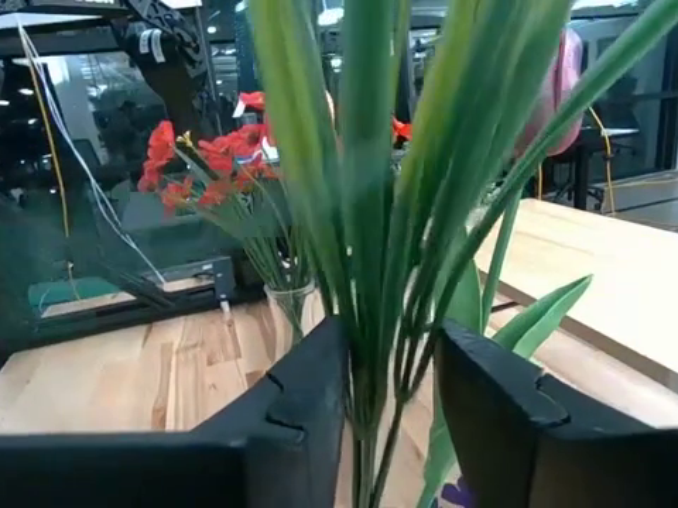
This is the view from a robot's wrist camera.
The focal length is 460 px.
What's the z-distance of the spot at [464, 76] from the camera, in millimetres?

approx. 89mm

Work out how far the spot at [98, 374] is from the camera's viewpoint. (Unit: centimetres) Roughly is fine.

approx. 59cm

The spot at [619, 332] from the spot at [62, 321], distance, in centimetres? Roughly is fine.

approx. 76cm

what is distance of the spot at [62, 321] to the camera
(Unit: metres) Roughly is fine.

approx. 0.73m

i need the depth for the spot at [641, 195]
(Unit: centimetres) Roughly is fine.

approx. 391cm

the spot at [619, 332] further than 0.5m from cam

nope

